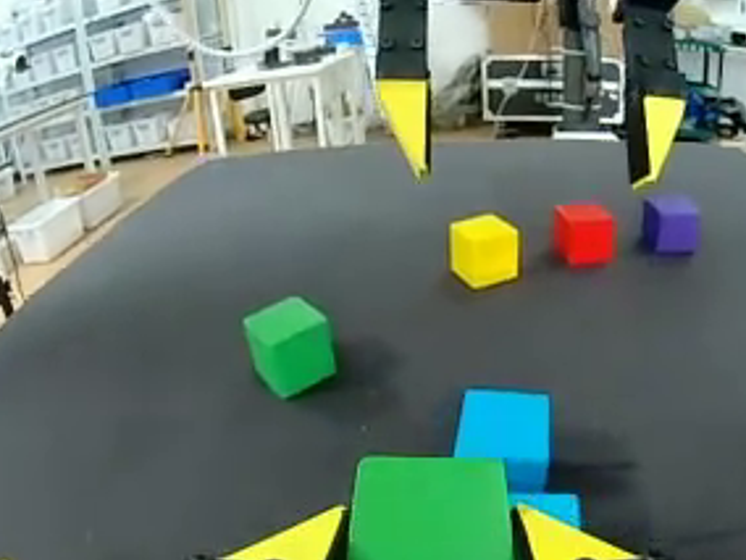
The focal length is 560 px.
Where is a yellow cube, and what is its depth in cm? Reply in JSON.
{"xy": [482, 240], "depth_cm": 31.0}
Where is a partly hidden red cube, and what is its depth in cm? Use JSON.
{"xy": [581, 224], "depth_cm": 32.9}
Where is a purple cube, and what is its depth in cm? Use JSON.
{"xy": [671, 214], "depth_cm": 33.8}
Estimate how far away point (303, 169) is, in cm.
54.9
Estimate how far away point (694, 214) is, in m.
0.34
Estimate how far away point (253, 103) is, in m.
3.63
